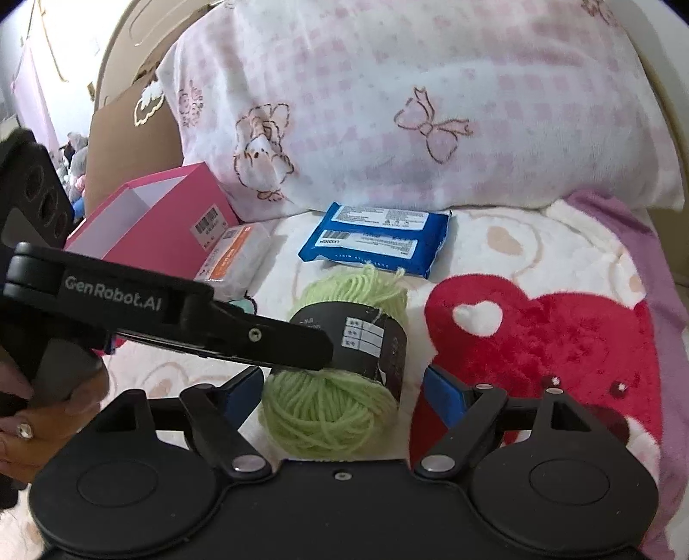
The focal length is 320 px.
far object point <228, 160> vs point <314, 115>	point <228, 160>
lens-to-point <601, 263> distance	7.6 inches
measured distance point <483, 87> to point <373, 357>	10.0 inches
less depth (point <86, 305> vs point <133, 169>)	point <86, 305>
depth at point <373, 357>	4.9 inches
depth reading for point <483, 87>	8.6 inches
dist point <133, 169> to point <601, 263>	32.3 inches
